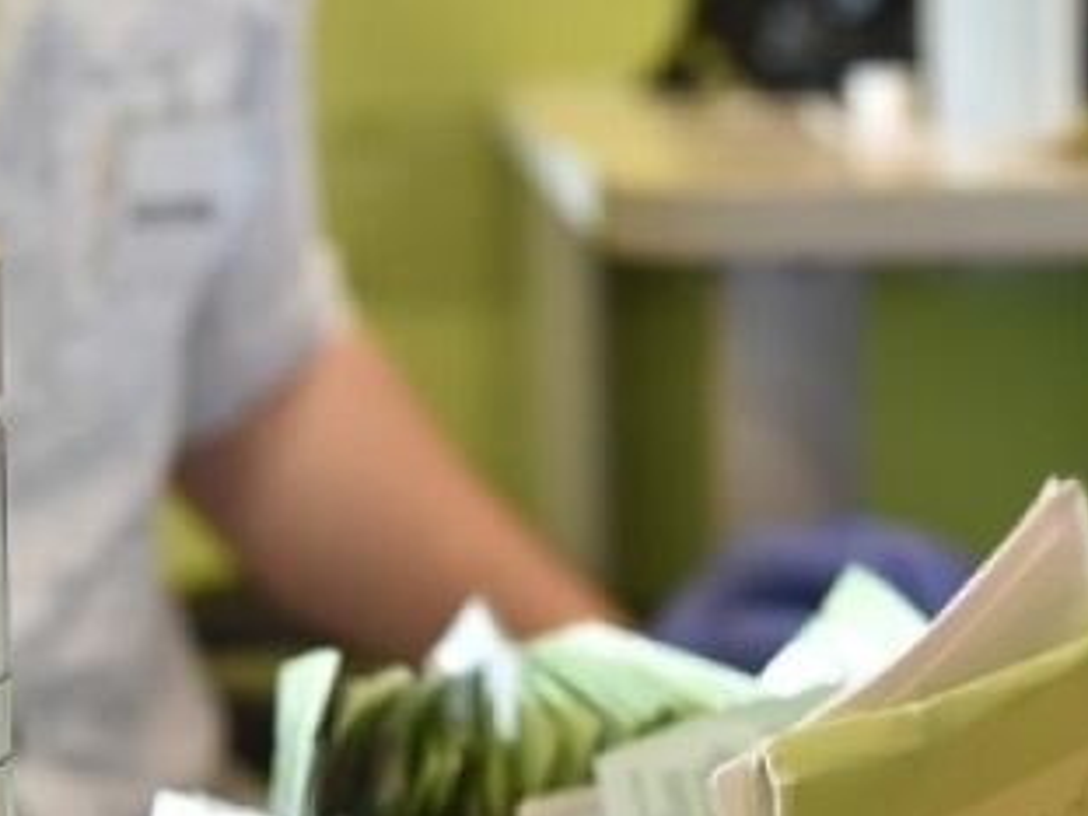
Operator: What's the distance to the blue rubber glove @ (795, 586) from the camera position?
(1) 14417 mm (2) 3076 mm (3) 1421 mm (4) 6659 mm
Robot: (3) 1421 mm
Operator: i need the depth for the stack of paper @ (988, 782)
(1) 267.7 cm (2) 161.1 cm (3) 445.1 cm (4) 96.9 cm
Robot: (4) 96.9 cm
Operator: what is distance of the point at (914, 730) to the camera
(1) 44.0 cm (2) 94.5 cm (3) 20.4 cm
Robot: (2) 94.5 cm
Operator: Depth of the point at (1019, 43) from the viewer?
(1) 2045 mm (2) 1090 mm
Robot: (1) 2045 mm
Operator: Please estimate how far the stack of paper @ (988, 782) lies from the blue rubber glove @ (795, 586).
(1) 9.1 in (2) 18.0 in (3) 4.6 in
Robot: (2) 18.0 in
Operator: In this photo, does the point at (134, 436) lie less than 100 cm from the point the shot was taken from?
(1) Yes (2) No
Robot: (2) No
